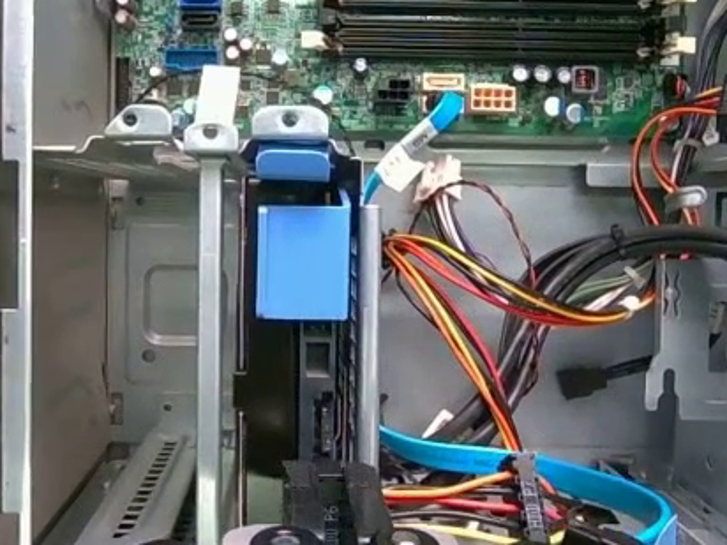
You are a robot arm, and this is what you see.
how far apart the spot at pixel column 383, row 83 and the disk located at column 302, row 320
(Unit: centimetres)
15.7 cm.
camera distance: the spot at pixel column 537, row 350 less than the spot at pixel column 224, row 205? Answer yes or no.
No.
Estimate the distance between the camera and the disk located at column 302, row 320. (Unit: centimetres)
16.4 cm.
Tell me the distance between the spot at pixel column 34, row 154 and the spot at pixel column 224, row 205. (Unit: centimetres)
4.6 cm.
